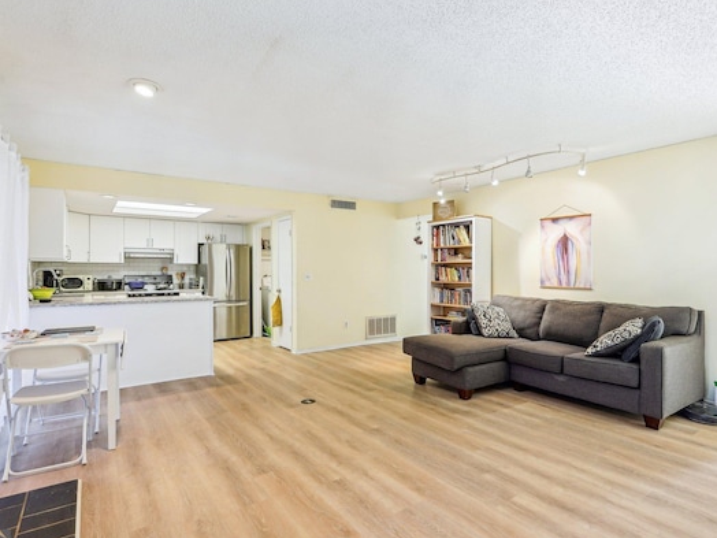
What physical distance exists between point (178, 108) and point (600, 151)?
3866 mm

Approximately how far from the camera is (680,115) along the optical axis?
3059 millimetres

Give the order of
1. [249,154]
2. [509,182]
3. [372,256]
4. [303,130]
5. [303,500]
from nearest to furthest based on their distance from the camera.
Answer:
[303,500] < [303,130] < [249,154] < [509,182] < [372,256]

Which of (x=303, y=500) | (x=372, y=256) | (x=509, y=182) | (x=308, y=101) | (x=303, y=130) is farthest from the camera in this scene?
(x=372, y=256)

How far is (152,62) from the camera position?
2.30m

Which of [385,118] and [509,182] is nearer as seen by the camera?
[385,118]

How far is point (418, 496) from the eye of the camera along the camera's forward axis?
2.28m

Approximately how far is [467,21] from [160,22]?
4.80 ft

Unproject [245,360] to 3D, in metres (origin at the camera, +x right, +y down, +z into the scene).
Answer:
(-1.56, 1.27, 5.64)

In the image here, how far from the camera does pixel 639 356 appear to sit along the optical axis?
10.7ft

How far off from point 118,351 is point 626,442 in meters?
3.78

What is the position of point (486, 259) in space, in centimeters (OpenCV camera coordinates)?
(172, -13, 544)

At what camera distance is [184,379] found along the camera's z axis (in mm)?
4703

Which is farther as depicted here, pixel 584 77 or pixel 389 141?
pixel 389 141

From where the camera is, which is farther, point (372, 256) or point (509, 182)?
point (372, 256)

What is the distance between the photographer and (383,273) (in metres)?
6.95

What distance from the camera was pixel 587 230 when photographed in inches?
176

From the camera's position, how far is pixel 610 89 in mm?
2617

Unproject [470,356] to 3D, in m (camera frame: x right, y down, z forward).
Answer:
(1.08, 0.85, 3.92)

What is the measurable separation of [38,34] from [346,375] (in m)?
3.97

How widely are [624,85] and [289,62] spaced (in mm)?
2102

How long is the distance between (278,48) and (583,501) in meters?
2.95

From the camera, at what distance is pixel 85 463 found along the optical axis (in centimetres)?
267
